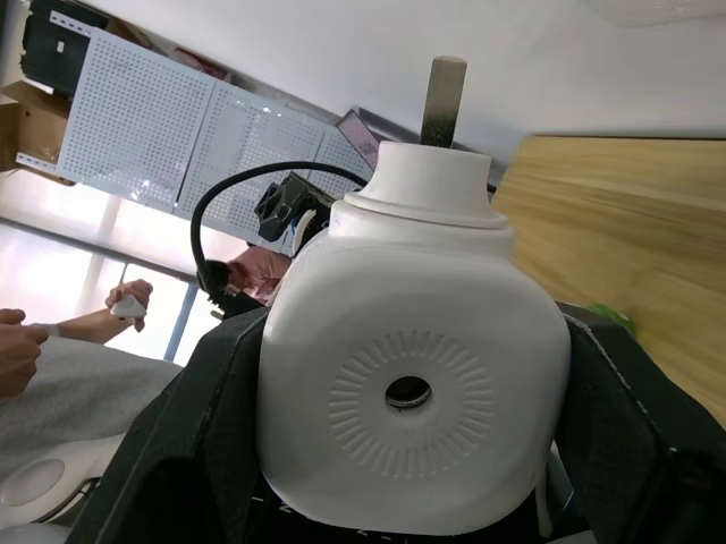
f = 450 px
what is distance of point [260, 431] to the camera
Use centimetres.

7.9 centimetres

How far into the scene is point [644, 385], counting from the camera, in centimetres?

6.3 centimetres

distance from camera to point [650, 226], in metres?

0.365 metres

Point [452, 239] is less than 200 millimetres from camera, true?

yep

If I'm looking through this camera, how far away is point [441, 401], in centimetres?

8.0 centimetres

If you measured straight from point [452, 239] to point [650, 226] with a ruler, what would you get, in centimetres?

36.8 centimetres

